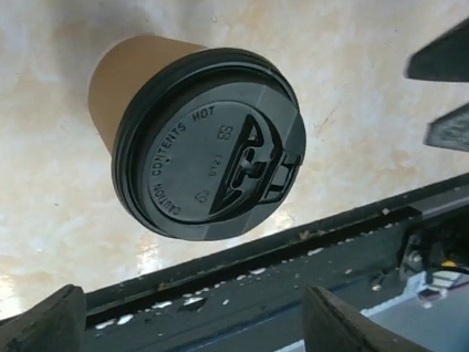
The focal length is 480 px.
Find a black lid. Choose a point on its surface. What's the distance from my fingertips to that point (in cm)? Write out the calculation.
Where the fingertips would meet: at (191, 293), depth ~ 14.9 cm
Black lid: at (208, 156), depth ~ 20.0 cm
Forward = object depth - fingertip depth = 20.0 - 14.9 = 5.1 cm
Right of the fingertips ~ 0.7 cm
Down from the fingertips ~ -5.1 cm
Straight-line distance = sqrt(forward**2 + right**2 + down**2) = sqrt(5.1**2 + 0.7**2 + (-5.1)**2) = 7.2 cm
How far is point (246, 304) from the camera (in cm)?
43.9
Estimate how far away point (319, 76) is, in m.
0.342
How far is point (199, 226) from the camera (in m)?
0.219
